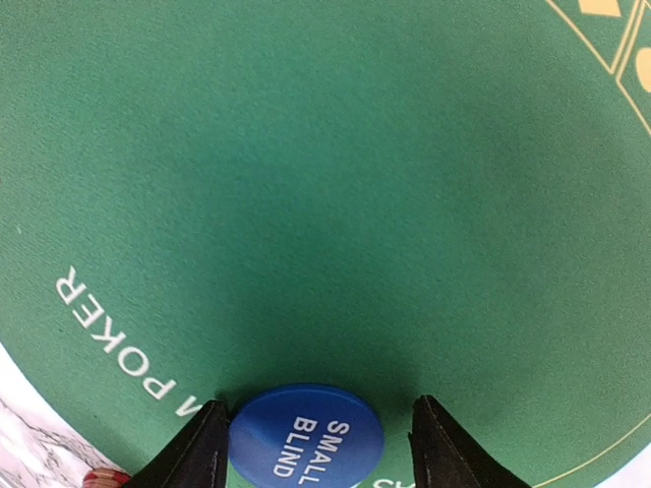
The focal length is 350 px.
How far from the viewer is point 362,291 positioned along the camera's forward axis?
0.09 metres

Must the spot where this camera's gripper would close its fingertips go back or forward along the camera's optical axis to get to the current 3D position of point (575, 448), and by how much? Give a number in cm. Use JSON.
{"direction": "forward", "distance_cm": 1.7}

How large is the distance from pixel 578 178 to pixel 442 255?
0.05 m

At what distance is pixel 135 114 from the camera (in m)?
0.08

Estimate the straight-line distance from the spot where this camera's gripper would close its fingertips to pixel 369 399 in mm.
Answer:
15

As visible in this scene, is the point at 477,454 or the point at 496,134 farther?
the point at 496,134

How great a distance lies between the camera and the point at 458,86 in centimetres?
8.0

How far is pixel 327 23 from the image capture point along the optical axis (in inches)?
2.95

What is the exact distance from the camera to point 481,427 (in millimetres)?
101

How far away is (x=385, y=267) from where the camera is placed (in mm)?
88

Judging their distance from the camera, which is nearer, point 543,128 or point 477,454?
point 477,454

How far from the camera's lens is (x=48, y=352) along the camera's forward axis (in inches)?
3.44

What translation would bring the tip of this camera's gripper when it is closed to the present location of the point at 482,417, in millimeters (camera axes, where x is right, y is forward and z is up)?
(55, 7, -8)

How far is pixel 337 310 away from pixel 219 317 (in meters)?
0.03

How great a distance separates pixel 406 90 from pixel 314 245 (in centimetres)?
4.5

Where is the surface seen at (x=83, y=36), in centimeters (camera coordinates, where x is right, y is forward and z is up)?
(-6.5, 7.0, 5.7)

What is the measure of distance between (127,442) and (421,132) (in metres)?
0.13

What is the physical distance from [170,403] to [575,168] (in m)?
0.14

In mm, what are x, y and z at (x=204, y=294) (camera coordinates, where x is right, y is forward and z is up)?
(-29, 86, -14)

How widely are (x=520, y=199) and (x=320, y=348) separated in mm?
69

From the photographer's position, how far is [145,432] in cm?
9.4

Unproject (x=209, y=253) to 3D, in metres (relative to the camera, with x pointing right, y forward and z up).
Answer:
(-0.027, 0.084, -0.003)

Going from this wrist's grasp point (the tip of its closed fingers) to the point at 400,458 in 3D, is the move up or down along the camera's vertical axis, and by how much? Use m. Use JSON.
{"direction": "down", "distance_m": 0.022}

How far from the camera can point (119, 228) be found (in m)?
0.08
